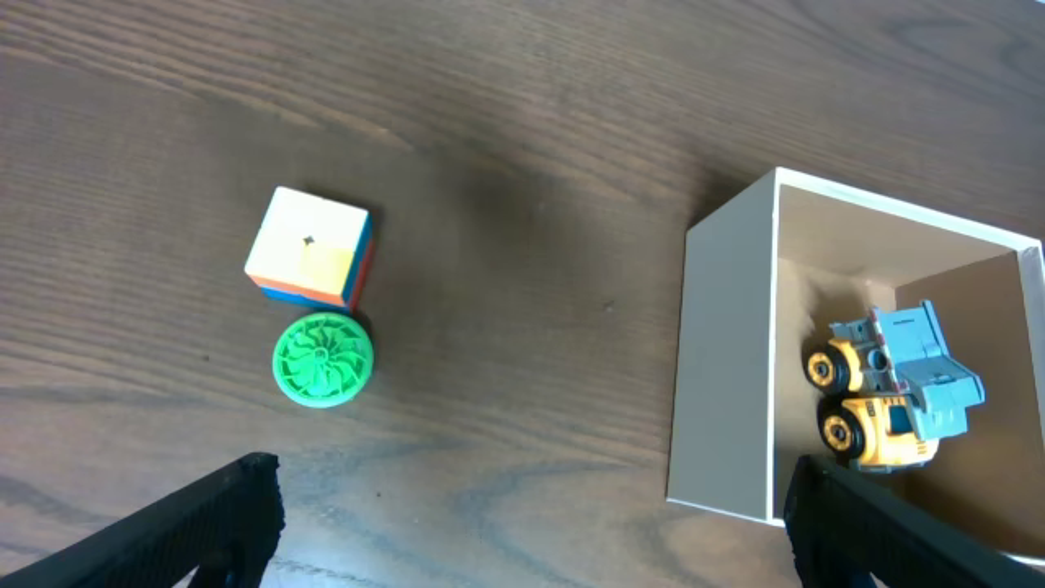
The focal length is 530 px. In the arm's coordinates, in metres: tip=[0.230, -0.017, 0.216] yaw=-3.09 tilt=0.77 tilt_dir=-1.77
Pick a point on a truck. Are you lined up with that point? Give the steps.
Truck: pixel (890, 392)
Spot straight below the gripper: (431, 459)
Offset right in the picture ≈ 0.272 m
Offset up in the picture ≈ 0.040 m
Picture right, in the arm's axes = (cos(yaw), sin(yaw)) = (cos(-3.09), sin(-3.09)) = (-0.999, -0.052)
Picture up, in the arm's axes = (-sin(yaw), cos(yaw)) = (0.052, -0.999)
Move = offset right · picture right + offset up · picture up = 0.272 · (-0.999, -0.052) + 0.040 · (0.052, -0.999) = (-0.270, -0.054) m
Target = tip + move = (0.230, -0.017) + (-0.270, -0.054) = (-0.040, -0.071) m
Distance to move = √((-0.270)² + (-0.054)²) = 0.275 m
Lined up (within 0.02 m)? 0.275 ≥ 0.02, so no
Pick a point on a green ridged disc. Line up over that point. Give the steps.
Green ridged disc: pixel (320, 360)
Spot straight below the gripper: (431, 459)
Offset right in the picture ≈ -0.063 m
Offset up in the picture ≈ 0.050 m
Picture right, in the arm's axes = (cos(yaw), sin(yaw)) = (cos(-3.09), sin(-3.09)) = (-0.999, -0.052)
Picture up, in the arm's axes = (-sin(yaw), cos(yaw)) = (0.052, -0.999)
Move = offset right · picture right + offset up · picture up = -0.063 · (-0.999, -0.052) + 0.050 · (0.052, -0.999) = (0.066, -0.047) m
Target = tip + move = (0.230, -0.017) + (0.066, -0.047) = (0.296, -0.064) m
Distance to move = √(0.066² + (-0.047)²) = 0.081 m
Lined up to begin with (within 0.02 m)? 0.081 ≥ 0.02, so no
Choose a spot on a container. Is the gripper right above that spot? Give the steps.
Container: pixel (729, 368)
Spot straight below the gripper: (431, 459)
Offset right in the picture ≈ 0.155 m
Offset up in the picture ≈ 0.049 m
Picture right, in the arm's axes = (cos(yaw), sin(yaw)) = (cos(-3.09), sin(-3.09)) = (-0.999, -0.052)
Picture up, in the arm's axes = (-sin(yaw), cos(yaw)) = (0.052, -0.999)
Move = offset right · picture right + offset up · picture up = 0.155 · (-0.999, -0.052) + 0.049 · (0.052, -0.999) = (-0.152, -0.057) m
Target = tip + move = (0.230, -0.017) + (-0.152, -0.057) = (0.078, -0.074) m
Distance to move = √((-0.152)² + (-0.057)²) = 0.162 m
Lined up (within 0.02 m)? 0.162 ≥ 0.02, so no
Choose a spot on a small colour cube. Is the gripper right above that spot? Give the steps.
Small colour cube: pixel (311, 247)
Spot straight below the gripper: (431, 459)
Offset right in the picture ≈ -0.071 m
Offset up in the picture ≈ 0.105 m
Picture right, in the arm's axes = (cos(yaw), sin(yaw)) = (cos(-3.09), sin(-3.09)) = (-0.999, -0.052)
Picture up, in the arm's axes = (-sin(yaw), cos(yaw)) = (0.052, -0.999)
Move = offset right · picture right + offset up · picture up = -0.071 · (-0.999, -0.052) + 0.105 · (0.052, -0.999) = (0.076, -0.101) m
Target = tip + move = (0.230, -0.017) + (0.076, -0.101) = (0.306, -0.118) m
Distance to move = √(0.076² + (-0.101)²) = 0.126 m
Lined up (within 0.02 m)? 0.126 ≥ 0.02, so no
